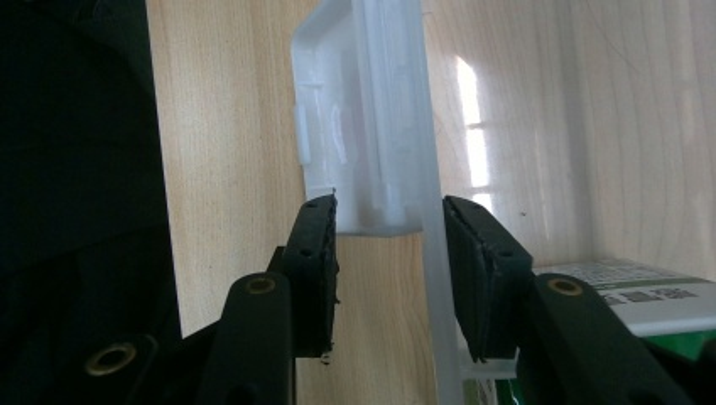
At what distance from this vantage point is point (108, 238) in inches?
8.74

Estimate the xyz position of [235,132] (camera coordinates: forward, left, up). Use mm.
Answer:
(177, 59, 34)

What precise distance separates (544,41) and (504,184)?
0.068m

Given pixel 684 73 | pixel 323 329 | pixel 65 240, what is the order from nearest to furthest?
pixel 323 329 → pixel 684 73 → pixel 65 240

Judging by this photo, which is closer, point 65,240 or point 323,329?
point 323,329

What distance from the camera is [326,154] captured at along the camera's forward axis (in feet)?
0.550

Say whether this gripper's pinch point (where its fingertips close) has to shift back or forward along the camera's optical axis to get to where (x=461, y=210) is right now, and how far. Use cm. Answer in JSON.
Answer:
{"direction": "back", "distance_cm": 2.1}

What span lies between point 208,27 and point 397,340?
175 millimetres

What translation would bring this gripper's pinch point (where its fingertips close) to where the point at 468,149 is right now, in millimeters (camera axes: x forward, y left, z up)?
(56, -42, 31)

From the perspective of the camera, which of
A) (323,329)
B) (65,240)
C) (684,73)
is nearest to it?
(323,329)

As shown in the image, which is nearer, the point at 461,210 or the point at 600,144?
the point at 461,210

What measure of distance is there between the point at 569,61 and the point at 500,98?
35 millimetres

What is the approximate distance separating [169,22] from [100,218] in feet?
0.403

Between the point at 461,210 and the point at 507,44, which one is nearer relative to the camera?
the point at 461,210

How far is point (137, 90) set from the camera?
246 millimetres

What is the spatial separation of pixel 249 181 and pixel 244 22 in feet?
0.252

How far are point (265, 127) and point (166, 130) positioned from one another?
50mm

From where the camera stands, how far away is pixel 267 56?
17.6 centimetres

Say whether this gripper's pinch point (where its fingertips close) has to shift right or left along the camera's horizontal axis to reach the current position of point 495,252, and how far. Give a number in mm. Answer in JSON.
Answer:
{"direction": "right", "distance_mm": 18}

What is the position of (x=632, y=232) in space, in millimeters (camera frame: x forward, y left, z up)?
(162, -122, -13)

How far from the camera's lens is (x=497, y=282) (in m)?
0.071

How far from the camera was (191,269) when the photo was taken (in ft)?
0.583

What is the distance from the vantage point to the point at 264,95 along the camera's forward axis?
176mm

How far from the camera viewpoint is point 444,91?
0.169 metres

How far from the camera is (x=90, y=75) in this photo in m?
0.230

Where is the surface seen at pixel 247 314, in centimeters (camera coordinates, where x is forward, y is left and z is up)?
(6.2, 1.9, -1.9)

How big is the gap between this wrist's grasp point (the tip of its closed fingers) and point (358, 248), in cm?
6.2
